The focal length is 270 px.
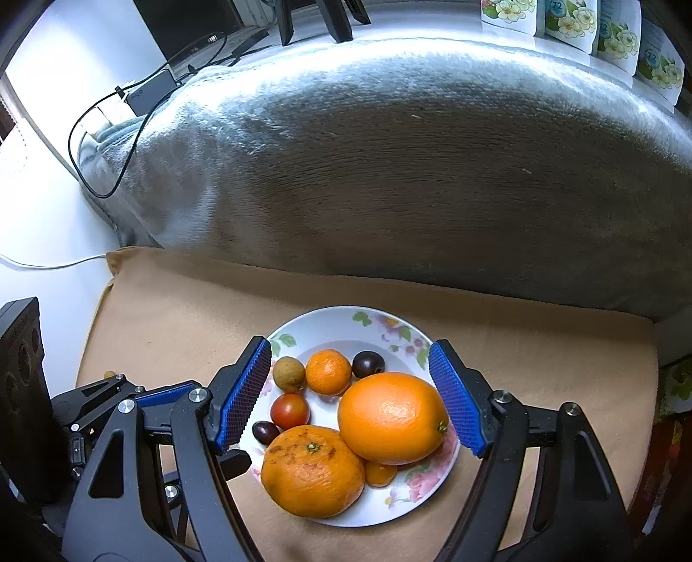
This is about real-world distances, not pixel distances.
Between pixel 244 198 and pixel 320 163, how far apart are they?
0.210 feet

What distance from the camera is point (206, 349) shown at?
0.260 metres

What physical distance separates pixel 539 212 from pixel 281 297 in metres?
0.234

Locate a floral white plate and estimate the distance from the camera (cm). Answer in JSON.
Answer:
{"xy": [337, 315], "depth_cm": 21.4}

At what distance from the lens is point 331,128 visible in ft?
0.355

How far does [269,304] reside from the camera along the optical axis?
0.264 metres

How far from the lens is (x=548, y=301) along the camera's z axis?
0.183m

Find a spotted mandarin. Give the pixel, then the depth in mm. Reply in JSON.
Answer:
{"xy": [312, 471], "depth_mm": 130}

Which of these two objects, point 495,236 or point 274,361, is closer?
point 495,236

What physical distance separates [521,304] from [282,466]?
223 millimetres

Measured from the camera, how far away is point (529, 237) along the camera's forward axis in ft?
0.431

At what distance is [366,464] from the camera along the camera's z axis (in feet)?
0.499

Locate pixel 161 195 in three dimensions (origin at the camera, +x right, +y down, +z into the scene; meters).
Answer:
(-0.178, -0.075, 0.198)

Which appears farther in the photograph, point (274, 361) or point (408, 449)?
point (274, 361)

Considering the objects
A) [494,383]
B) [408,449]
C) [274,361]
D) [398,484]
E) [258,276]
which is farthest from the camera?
[258,276]

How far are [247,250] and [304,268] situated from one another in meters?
0.054

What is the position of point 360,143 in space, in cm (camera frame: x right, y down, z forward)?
(0.5, -6.0, 11.2)

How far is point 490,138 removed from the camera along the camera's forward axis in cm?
9.0

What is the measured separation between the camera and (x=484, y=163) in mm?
102
